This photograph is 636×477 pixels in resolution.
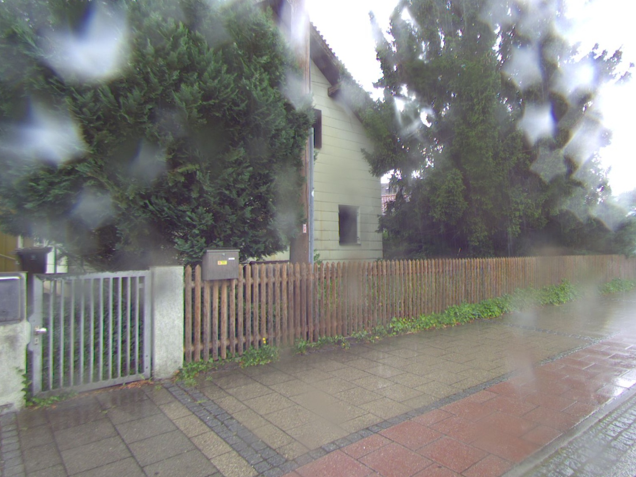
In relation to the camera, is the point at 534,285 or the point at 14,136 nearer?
the point at 14,136

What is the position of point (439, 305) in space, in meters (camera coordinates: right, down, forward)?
(2.05, 1.08, 6.98)

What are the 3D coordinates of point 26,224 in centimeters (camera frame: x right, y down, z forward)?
(-354, -16, 542)

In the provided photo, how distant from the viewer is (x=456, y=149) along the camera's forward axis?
9184 millimetres

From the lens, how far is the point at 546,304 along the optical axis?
895 cm

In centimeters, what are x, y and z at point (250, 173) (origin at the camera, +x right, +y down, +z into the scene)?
(-80, -75, 515)

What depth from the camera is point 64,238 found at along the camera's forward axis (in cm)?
480

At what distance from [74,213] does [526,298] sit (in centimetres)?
796

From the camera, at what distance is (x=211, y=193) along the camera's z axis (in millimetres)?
4586

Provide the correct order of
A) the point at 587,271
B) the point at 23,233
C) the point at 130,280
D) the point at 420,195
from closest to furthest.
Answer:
1. the point at 130,280
2. the point at 23,233
3. the point at 420,195
4. the point at 587,271

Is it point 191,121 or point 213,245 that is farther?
point 213,245

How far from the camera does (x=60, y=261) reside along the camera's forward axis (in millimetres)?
6061

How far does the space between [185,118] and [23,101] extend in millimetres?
1444

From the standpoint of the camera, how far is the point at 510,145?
8748mm

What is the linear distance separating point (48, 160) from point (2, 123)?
0.63 m

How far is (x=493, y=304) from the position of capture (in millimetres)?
7734

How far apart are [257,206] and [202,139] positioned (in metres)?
1.42

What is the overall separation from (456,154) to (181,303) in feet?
21.8

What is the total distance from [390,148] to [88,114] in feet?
22.0

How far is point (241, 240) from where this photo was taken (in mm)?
5182

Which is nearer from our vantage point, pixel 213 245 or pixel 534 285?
pixel 213 245

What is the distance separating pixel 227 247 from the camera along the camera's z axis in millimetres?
4824

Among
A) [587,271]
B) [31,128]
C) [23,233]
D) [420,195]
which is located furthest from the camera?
[587,271]
